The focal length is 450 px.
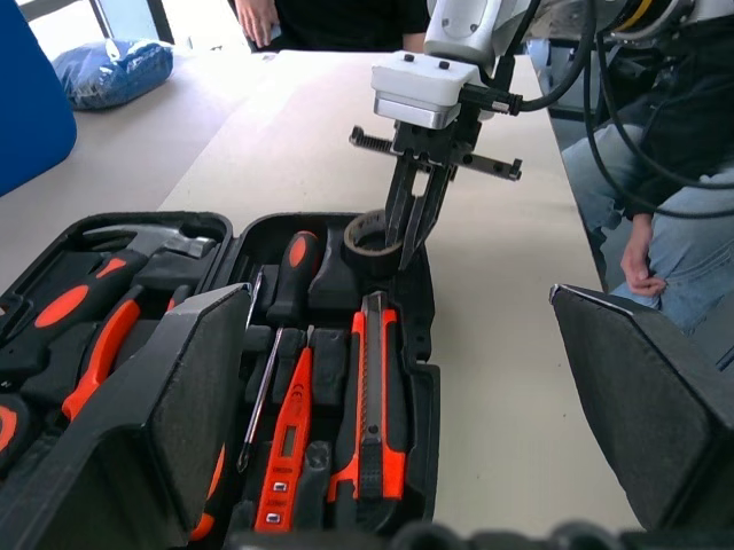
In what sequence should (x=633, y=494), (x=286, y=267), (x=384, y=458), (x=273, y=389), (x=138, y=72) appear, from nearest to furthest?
(x=633, y=494)
(x=384, y=458)
(x=273, y=389)
(x=286, y=267)
(x=138, y=72)

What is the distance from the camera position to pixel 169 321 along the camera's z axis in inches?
2.99

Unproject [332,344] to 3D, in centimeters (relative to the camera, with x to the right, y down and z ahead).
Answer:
(-1.9, 4.0, 27.5)

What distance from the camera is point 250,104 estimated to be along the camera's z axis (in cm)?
58.9

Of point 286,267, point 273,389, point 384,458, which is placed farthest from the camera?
point 286,267

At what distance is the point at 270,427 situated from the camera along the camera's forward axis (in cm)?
24.9

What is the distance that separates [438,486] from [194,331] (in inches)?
7.96

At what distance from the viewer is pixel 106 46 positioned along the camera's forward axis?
612mm

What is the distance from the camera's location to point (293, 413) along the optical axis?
9.61 inches

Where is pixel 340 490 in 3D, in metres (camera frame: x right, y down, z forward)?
(-0.011, 0.102, 0.217)

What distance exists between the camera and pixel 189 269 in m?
0.32

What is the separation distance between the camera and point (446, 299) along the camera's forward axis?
12.72 inches

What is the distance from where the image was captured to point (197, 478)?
7.1 centimetres

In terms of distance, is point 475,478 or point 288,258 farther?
point 288,258

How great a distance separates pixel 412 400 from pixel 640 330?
0.18m

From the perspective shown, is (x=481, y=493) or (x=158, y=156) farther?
(x=158, y=156)

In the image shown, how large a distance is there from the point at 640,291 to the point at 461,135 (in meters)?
0.71

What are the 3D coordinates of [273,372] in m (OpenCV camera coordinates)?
(-0.053, 0.056, 0.267)

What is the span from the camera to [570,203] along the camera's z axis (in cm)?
39.7

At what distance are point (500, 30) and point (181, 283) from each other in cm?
25.6

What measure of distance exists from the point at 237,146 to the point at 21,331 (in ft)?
0.98

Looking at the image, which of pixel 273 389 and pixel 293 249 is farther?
pixel 293 249

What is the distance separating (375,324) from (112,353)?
0.16 metres
